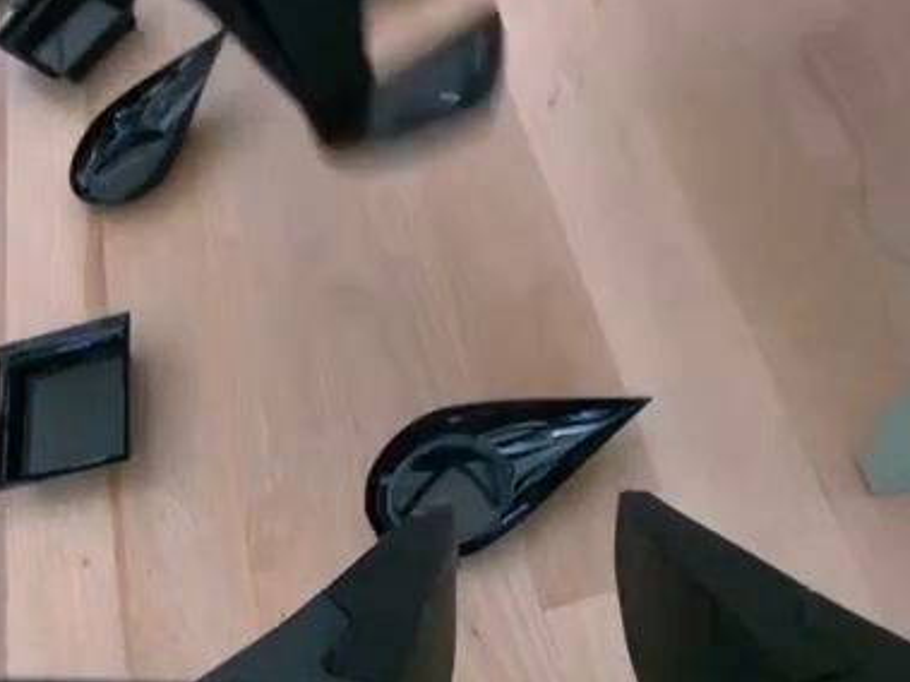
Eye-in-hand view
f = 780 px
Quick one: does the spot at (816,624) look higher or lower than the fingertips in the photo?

lower

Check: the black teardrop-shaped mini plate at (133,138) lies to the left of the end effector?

yes

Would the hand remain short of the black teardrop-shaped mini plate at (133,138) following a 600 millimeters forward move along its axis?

no

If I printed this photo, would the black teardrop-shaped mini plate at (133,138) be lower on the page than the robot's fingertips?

no

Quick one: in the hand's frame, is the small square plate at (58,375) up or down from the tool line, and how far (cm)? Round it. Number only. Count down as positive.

5

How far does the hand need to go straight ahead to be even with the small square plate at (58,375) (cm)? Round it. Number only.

19

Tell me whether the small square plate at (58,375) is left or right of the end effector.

left

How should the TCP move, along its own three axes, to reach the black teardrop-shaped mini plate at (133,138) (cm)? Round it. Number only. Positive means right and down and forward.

[-15, -4, 26]

